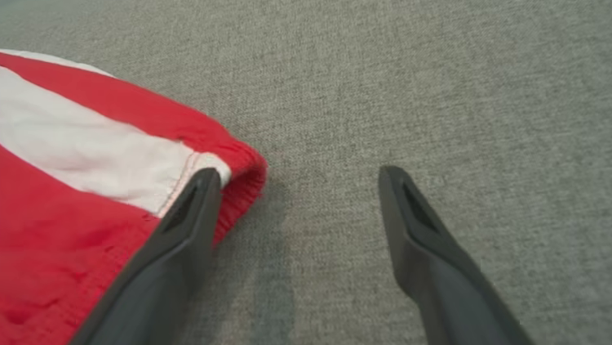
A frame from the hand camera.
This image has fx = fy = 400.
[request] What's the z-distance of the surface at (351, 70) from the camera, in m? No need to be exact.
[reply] 0.15 meters
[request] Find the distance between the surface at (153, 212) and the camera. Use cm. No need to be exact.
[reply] 14 centimeters
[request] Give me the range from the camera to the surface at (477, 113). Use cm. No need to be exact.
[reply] 13 centimeters
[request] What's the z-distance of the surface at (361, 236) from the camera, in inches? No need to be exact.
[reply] 5 inches
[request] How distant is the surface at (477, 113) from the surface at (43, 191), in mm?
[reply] 165 millimeters
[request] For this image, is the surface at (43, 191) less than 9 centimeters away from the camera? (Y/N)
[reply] N
